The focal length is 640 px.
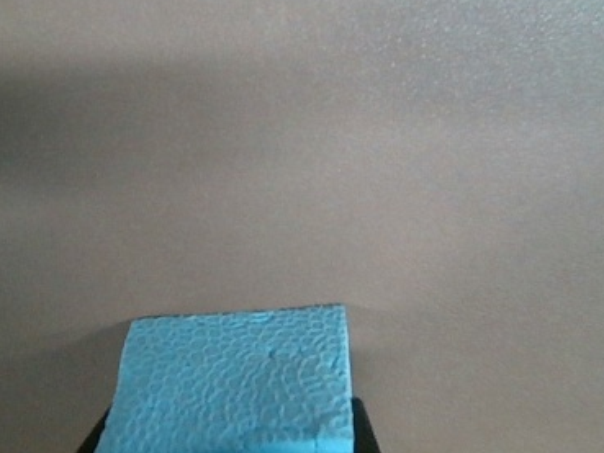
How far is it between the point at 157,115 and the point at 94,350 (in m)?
0.071

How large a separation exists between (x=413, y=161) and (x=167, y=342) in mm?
78

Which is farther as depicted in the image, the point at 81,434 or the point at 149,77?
the point at 81,434

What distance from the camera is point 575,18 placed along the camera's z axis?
156 mm

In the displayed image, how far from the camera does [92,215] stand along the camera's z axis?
0.552 feet

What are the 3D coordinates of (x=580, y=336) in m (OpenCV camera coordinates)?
(0.078, 0.031, 0.182)

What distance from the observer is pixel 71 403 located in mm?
185

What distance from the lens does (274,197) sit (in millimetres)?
168

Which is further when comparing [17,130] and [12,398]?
[12,398]

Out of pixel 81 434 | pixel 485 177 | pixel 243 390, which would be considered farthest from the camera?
pixel 81 434

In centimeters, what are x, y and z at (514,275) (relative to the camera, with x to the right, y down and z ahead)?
(5.8, 1.3, 17.6)

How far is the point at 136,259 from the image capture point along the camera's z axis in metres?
0.172

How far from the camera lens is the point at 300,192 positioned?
16.7 centimetres

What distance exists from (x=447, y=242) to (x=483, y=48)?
51 mm

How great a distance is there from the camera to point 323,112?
6.34 inches

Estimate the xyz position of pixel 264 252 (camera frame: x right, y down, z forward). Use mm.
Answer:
(-10, 7, 172)

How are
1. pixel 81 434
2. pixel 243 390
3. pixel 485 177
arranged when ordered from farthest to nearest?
pixel 81 434
pixel 485 177
pixel 243 390

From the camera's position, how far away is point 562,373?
185mm

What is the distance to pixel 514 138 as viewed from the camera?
164 millimetres

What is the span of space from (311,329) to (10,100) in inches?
3.83

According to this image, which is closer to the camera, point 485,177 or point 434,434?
point 485,177

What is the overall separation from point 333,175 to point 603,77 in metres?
0.072

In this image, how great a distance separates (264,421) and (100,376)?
0.070 metres
